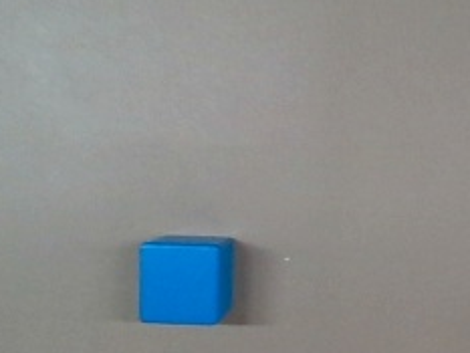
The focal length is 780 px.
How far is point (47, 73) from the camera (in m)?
0.511
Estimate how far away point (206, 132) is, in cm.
51.1
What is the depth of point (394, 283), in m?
0.514
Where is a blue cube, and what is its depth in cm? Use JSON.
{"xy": [186, 271], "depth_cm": 46.8}
